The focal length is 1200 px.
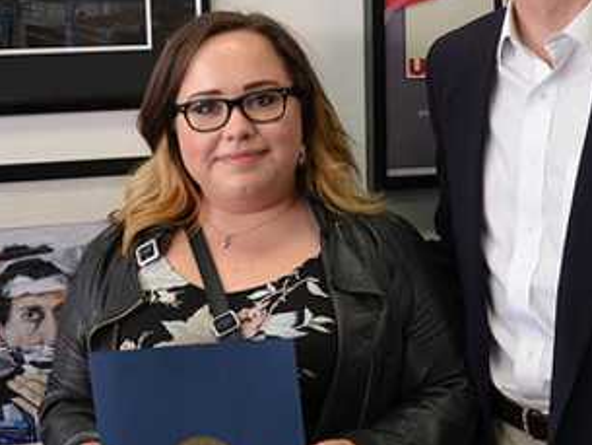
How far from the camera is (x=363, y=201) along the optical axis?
153cm

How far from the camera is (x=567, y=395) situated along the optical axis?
4.53ft

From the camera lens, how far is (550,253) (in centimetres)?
143

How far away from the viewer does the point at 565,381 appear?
1381 millimetres

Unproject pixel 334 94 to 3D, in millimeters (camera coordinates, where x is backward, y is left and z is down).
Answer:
(-1776, -58, -190)

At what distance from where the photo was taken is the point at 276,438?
4.36ft

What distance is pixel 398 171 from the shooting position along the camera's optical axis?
70.0 inches

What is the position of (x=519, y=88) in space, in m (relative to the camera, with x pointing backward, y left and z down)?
(-1.49, -0.28, -0.17)

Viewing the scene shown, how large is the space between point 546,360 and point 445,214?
27 cm

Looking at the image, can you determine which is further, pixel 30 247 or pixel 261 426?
pixel 30 247

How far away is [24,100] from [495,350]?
2.36 feet

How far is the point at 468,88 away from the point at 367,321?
346mm

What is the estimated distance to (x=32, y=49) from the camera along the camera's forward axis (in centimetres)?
166

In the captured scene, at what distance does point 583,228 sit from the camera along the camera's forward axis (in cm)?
136

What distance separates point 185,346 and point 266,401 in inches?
4.2

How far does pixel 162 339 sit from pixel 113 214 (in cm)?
22

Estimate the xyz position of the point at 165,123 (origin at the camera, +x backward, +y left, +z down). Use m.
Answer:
(-1.50, 0.16, -0.12)

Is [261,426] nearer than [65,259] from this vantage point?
Yes

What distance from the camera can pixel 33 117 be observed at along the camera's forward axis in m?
1.69

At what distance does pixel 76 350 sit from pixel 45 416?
87 millimetres
